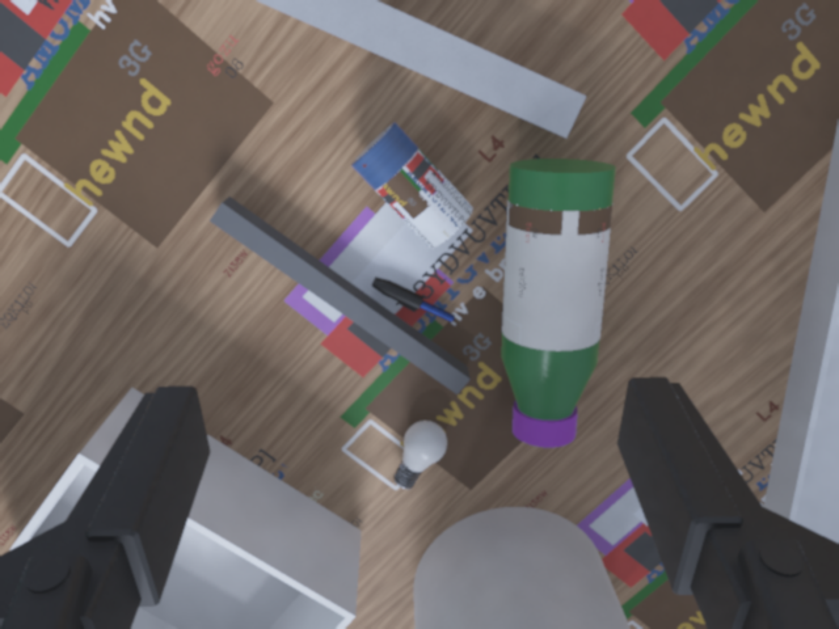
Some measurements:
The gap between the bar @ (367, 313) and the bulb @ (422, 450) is 0.022 m.
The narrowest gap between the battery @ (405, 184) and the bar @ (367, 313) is 0.038 m.
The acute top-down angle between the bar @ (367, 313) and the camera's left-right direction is 38 degrees.
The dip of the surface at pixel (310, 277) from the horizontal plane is 1 degree.
